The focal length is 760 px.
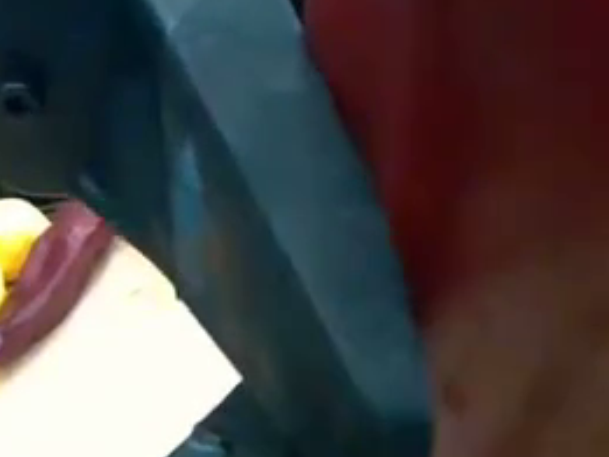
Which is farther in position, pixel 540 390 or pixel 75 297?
pixel 75 297

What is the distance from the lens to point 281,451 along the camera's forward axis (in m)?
0.071

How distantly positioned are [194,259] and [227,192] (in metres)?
0.012

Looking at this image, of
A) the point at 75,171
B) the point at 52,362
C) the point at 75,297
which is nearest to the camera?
the point at 75,171

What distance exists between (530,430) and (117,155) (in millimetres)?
50

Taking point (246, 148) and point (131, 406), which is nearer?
point (246, 148)

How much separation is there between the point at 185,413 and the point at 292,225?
0.994 feet

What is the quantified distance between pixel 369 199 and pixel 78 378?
0.353 meters

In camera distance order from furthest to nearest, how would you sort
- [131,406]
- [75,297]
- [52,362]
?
[75,297] → [52,362] → [131,406]

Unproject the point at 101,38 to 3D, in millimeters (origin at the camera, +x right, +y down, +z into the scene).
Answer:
(-19, -18, 75)

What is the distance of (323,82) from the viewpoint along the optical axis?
6.2 cm

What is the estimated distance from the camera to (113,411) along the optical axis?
0.358 metres

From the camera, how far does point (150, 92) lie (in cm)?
6.9

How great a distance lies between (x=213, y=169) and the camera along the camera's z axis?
0.205 ft

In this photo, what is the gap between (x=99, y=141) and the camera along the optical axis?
8.6 centimetres

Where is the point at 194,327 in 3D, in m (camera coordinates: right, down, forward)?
(-0.055, 0.051, 0.395)

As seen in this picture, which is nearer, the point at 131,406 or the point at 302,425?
the point at 302,425

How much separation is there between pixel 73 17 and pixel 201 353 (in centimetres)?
30.9

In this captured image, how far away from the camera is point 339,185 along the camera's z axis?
60mm

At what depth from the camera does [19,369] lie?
0.407 m

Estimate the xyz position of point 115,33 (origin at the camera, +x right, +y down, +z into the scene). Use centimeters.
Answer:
(-1.7, -1.8, 7.2)

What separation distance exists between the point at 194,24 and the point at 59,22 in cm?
2.5

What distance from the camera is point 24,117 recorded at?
9.3 cm
